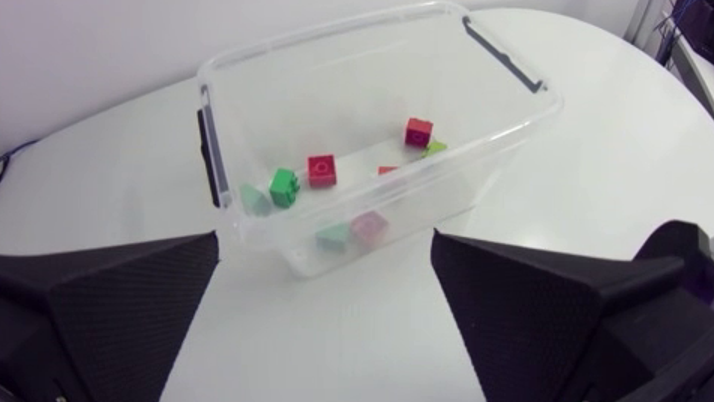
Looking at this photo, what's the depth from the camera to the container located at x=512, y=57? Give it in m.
Maybe 0.283 metres.
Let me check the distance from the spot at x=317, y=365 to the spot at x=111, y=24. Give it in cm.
Roughly 55.7 centimetres.
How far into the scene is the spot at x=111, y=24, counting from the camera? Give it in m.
That's 0.377 metres.
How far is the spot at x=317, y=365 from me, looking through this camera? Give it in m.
Estimated at 0.305 metres.
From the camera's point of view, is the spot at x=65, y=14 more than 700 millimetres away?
nope
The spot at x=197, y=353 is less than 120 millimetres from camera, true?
nope
